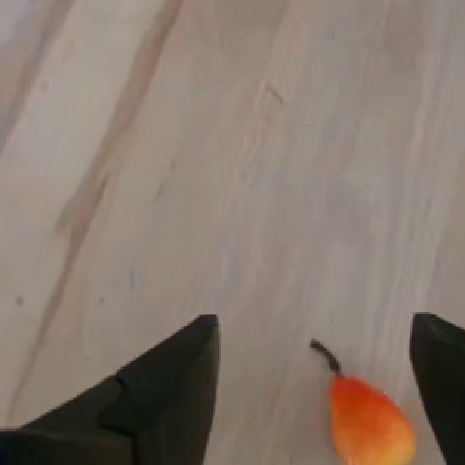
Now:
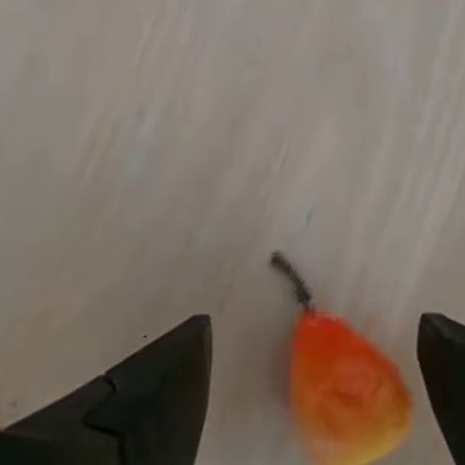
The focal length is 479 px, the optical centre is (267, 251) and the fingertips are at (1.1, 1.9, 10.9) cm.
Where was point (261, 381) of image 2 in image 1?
[315, 434]
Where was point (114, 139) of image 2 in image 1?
[205, 281]
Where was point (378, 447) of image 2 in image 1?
[393, 460]
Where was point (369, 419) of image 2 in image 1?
[384, 441]
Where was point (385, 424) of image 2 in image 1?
[397, 445]
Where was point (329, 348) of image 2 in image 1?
[354, 398]
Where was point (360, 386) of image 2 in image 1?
[376, 420]
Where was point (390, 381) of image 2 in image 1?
[396, 416]
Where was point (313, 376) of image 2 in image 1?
[343, 417]
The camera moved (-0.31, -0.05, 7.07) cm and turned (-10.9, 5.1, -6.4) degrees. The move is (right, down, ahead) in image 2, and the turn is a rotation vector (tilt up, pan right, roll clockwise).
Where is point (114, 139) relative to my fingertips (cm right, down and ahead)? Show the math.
Same point in image 1: (205, 281)
Lens distortion: small
With the camera's turn undone = (205, 281) rotated by (10.9, -5.1, 6.4) degrees = (162, 180)
Parallax in x = 162 − 114 = 48 px
Pixels from centre = 162 − 267 = -105 px
Depth = (focal length × move right − pixels from centre × move ahead) ÷ parallax = (479 × (-0.31) − (-105) × 7.07) ÷ 48 = (-148.49 − (-742.35)) ÷ 48 = 593.86 ÷ 48 = 12.4 cm
Right of the camera = (x − centre x) × depth ÷ focal length = (114 − 267) × 12.4 ÷ 479 = -4.0 cm
Down from the camera = (y − centre y) × depth ÷ focal length = (139 − 251) × 12.4 ÷ 479 = -2.9 cm
Offset = (right, down, depth) − fingertips = (-4.0, -2.9, 12.4) − (1.1, 1.9, 10.9) = (-5.1, -4.8, 1.5) cm
Between the fingers? no
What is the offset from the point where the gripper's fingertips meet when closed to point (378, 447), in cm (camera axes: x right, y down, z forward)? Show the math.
Same point in image 1: (393, 460)
Lens distortion: small
With the camera's turn undone = (393, 460) rotated by (10.9, -5.1, 6.4) degrees = (325, 366)
Parallax in y = 366 − 447 = -81 px
Pixels from centre = 366 − 251 = 115 px
Depth = (focal length × move down − pixels from centre × move ahead) ÷ parallax = (479 × (-0.05) − 115 × 7.07) ÷ (-81) = (-23.95 − 813.05) ÷ (-81) = -837 ÷ (-81) = 10.3 cm
Right of the camera = (x − centre x) × depth ÷ focal length = (378 − 267) × 10.3 ÷ 479 = 2.4 cm
Down from the camera = (y − centre y) × depth ÷ focal length = (447 − 251) × 10.3 ÷ 479 = 4.2 cm
Offset = (right, down, depth) − fingertips = (2.4, 4.2, 10.3) − (1.1, 1.9, 10.9) = (1.3, 2.3, -0.6) cm
Between the fingers? no
